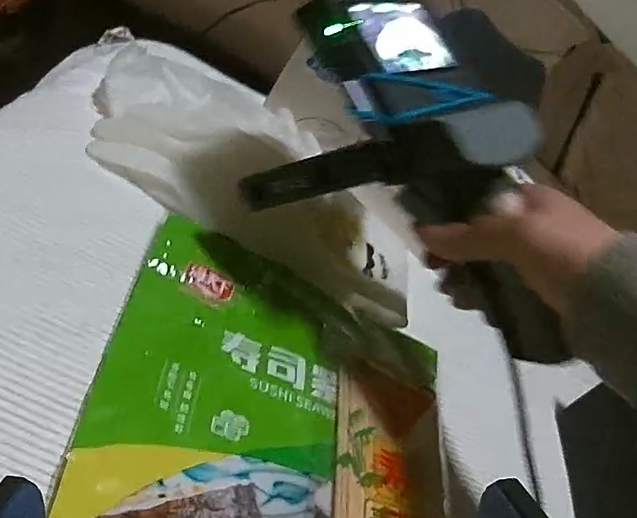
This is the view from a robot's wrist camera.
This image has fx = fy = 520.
how far away is pixel (138, 24) from the camera in this shot
(A) 1917 mm
(B) 4119 mm
(C) 892 mm
(D) 415 mm
(C)

What's the distance to pixel (593, 343) from the camera position?
(A) 49 mm
(B) 198 mm
(C) 99 mm
(D) 396 mm
(B)

How far back from the lens is pixel (585, 30)?
(A) 1370 mm
(B) 687 mm
(A)

How far back is pixel (100, 99) relative to pixel (390, 123), as seen by the camera?
(A) 150 mm
(B) 82 mm
(A)

Please estimate how far pixel (383, 514) lies from pixel (100, 99).
(A) 1063 mm
(B) 607 mm
(C) 346 mm
(C)

Estimate the distance between the camera and pixel (350, 427).
(A) 115 mm
(B) 273 mm
(C) 178 mm
(B)

Tell me how far into the scene pixel (383, 514) sits, measured from the camera.
(A) 154 mm
(B) 62 mm
(C) 98 mm
(D) 243 mm
(D)

